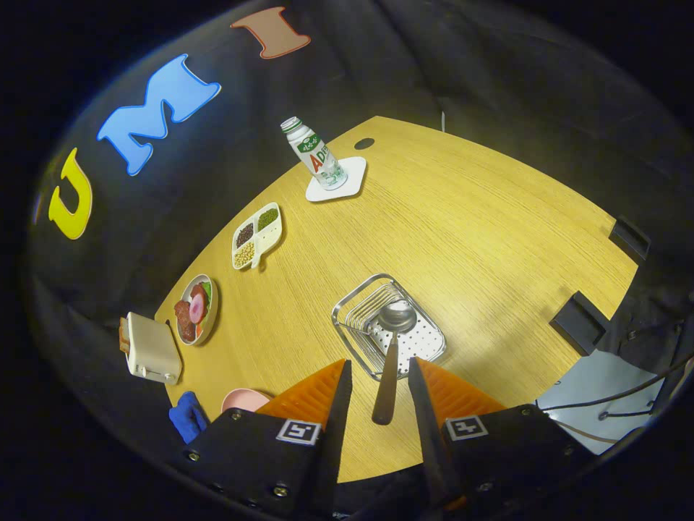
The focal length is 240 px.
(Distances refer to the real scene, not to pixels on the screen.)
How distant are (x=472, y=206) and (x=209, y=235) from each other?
71.4 centimetres

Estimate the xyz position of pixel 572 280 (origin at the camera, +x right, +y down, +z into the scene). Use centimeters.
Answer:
(28.3, 2.6, 19.7)

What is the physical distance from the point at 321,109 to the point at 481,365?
2.466 feet

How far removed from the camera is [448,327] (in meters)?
0.252

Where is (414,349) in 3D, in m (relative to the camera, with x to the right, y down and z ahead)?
(0.077, 0.120, 0.251)

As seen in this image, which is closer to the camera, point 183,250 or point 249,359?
point 249,359

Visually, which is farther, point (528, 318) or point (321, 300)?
point (321, 300)

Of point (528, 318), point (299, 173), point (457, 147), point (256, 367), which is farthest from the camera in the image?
point (299, 173)

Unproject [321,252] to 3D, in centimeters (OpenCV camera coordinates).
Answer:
(-4.5, -1.7, 41.4)

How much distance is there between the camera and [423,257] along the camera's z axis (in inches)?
12.55

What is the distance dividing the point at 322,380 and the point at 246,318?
0.359 metres

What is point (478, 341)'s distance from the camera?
225mm

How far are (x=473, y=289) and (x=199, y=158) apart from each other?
68.7cm

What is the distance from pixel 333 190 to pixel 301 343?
0.345m

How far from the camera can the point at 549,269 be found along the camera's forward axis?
0.222m

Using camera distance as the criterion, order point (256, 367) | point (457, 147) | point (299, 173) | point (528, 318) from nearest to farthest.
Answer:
point (528, 318) → point (256, 367) → point (457, 147) → point (299, 173)

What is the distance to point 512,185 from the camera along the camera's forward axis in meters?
0.309

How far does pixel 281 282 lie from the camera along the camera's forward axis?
42.1 cm

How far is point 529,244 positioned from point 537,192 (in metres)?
0.128

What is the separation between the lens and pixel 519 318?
0.215m

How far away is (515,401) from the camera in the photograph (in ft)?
0.531

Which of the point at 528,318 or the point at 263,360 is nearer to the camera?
the point at 528,318

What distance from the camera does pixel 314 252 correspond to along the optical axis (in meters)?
0.423
